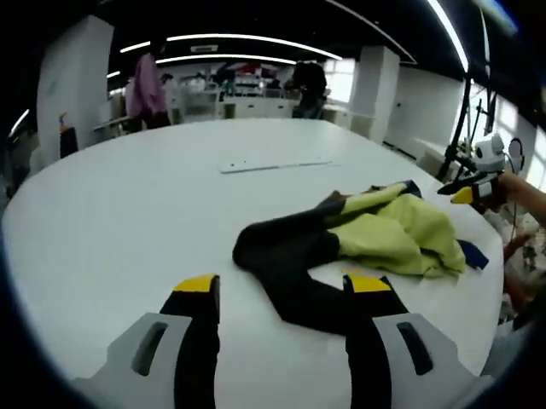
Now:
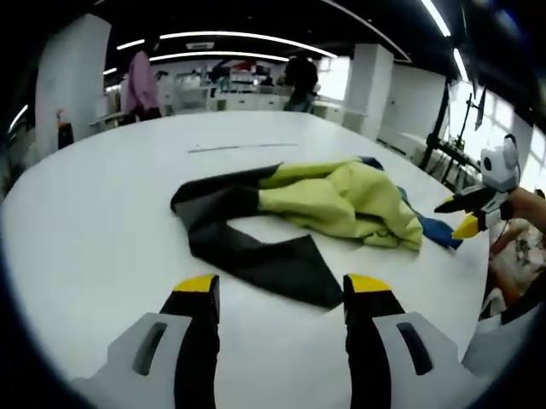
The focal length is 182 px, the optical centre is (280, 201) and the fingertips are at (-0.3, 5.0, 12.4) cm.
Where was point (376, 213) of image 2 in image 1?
[435, 249]
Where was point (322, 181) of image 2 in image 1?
[389, 220]
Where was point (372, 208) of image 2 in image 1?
[431, 244]
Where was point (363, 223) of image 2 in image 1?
[423, 259]
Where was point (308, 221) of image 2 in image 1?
[381, 262]
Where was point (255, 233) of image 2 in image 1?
[335, 282]
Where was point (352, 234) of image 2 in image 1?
[419, 272]
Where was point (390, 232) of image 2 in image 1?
[441, 263]
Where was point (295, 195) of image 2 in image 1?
[369, 238]
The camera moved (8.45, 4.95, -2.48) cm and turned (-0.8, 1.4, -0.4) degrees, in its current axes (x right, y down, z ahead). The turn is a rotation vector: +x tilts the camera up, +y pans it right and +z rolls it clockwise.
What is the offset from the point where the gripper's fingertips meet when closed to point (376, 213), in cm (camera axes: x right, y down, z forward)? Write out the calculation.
In image 1: (435, 249)
Lens distortion: too large to triangulate
Estimated depth ≈ 20.3 cm
Right of the camera ≈ 12.0 cm
Down from the camera ≈ 1.5 cm
From the fingertips = (right, down, depth) − fingertips = (12.0, 1.5, 20.3) − (-0.3, 5.0, 12.4) = (12.3, -3.5, 7.9) cm
Is that point where the fingertips would close? no
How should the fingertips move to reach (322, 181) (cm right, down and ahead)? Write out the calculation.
In image 1: (389, 220)
Lens distortion: too large to triangulate
Estimated depth ≈ 23.4 cm
Right of the camera ≈ 5.6 cm
Down from the camera ≈ -2.7 cm
From the fingertips = (right, down, depth) − fingertips = (5.6, -2.7, 23.4) − (-0.3, 5.0, 12.4) = (5.9, -7.7, 11.0) cm
Is that point where the fingertips would close? no
